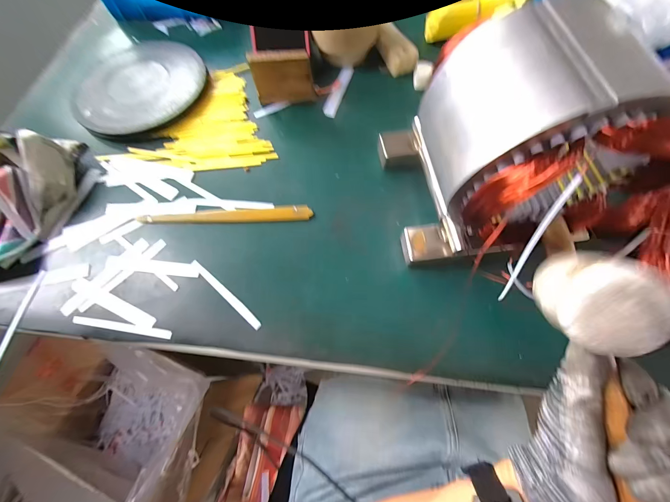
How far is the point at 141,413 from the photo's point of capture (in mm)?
722

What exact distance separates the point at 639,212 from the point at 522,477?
0.32m

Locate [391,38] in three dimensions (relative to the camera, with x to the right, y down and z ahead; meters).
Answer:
(0.084, -0.318, 0.423)

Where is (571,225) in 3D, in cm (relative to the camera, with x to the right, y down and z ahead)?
(22.0, -2.4, 26.3)

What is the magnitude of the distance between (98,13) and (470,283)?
793mm

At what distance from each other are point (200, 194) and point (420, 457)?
44.3cm

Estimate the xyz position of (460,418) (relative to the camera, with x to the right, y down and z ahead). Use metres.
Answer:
(0.177, 0.237, 0.400)

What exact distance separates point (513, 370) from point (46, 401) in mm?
1005

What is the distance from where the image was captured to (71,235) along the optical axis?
0.34m

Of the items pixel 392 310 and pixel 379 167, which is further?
pixel 379 167

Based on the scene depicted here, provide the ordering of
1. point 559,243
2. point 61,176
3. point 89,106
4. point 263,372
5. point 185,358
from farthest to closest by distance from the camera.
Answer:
1. point 263,372
2. point 185,358
3. point 89,106
4. point 61,176
5. point 559,243

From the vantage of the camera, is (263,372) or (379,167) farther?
(263,372)

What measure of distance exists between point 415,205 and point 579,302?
21.8 centimetres

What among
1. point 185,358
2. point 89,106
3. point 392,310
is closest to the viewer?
point 392,310

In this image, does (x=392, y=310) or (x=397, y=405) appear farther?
(x=397, y=405)

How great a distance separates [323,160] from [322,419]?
387 mm

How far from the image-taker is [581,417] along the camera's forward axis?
0.20 m

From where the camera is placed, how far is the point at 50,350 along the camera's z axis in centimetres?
64.4

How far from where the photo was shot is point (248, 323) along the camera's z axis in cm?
30.0

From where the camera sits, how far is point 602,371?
0.21 meters

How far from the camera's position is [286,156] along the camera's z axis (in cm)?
38.7

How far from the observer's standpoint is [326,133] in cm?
39.9

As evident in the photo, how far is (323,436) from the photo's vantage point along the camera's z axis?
0.42 m
